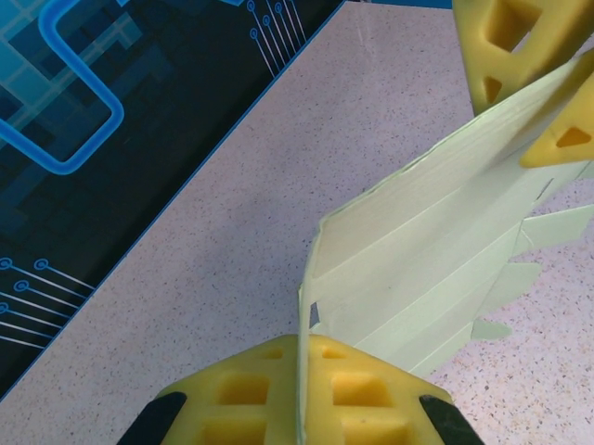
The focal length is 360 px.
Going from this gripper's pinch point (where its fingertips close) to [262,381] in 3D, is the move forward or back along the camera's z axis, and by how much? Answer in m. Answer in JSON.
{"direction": "back", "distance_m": 0.023}

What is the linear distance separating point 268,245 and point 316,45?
0.43 meters

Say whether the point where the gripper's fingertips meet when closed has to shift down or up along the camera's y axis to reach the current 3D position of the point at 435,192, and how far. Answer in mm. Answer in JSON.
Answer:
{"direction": "up", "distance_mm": 43}

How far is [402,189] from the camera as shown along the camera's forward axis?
9.0 cm

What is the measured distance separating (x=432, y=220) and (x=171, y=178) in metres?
0.57

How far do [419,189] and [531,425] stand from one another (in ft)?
1.11

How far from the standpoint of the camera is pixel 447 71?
0.56 meters

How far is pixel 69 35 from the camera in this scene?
43.2 cm

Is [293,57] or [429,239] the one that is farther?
[293,57]

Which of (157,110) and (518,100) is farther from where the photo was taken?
(157,110)

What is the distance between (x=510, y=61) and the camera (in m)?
0.09

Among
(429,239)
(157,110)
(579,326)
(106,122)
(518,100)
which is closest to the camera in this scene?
(518,100)

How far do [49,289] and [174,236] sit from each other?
0.19 meters

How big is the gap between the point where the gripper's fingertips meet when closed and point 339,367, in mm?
23

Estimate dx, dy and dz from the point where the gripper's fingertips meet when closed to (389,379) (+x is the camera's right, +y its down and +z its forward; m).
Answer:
(0.016, -0.005, -0.026)

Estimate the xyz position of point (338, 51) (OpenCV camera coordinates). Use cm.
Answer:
(7.7, -31.9, 67.3)

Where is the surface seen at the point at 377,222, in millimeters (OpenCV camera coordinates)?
(21, 0, 96)

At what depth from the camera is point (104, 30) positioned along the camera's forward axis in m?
0.46

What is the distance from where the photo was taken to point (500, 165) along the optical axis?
118 mm

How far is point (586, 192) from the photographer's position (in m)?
0.40

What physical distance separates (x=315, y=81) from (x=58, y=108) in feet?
1.32

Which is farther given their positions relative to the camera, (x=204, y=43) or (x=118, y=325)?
(x=204, y=43)

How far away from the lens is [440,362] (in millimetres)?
345

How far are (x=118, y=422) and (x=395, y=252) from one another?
47.3 cm

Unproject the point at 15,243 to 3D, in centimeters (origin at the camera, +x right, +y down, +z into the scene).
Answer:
(-37.2, 2.8, 47.2)

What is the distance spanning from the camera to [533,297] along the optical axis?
367 mm

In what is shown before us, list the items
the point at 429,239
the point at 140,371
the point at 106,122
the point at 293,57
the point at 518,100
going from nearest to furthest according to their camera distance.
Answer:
the point at 518,100 < the point at 429,239 < the point at 140,371 < the point at 106,122 < the point at 293,57
